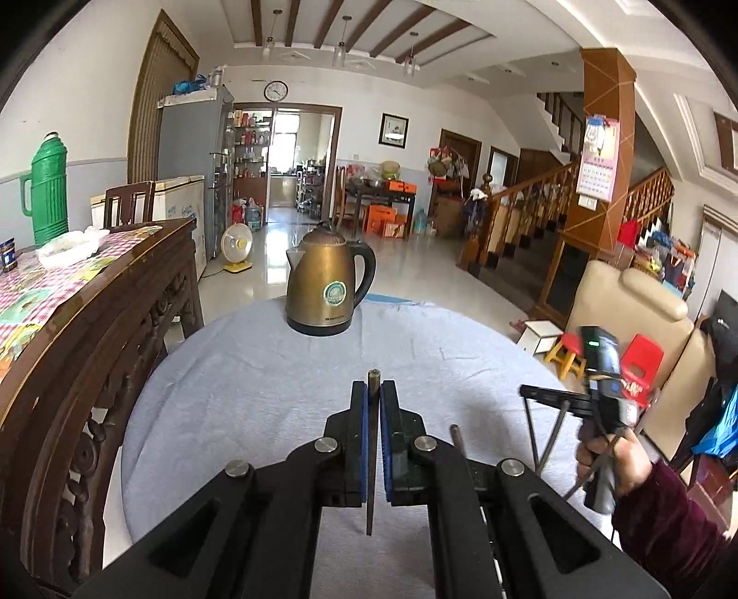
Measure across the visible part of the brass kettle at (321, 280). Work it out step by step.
Physical size ≈ 22.5 cm
Endpoints: (295, 330), (344, 238)
Apparent size = sqrt((344 - 295)^2 + (330 - 238)^2) = 104 px
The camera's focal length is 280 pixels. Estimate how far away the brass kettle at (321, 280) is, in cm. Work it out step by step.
Distance = focal length * physical size / apparent size = 280 * 22.5 / 104 = 60.6 cm
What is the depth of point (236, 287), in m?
2.115
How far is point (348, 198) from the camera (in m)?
4.167
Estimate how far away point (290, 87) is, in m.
3.150
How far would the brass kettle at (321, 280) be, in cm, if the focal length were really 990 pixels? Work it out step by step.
Distance = focal length * physical size / apparent size = 990 * 22.5 / 104 = 214.2 cm
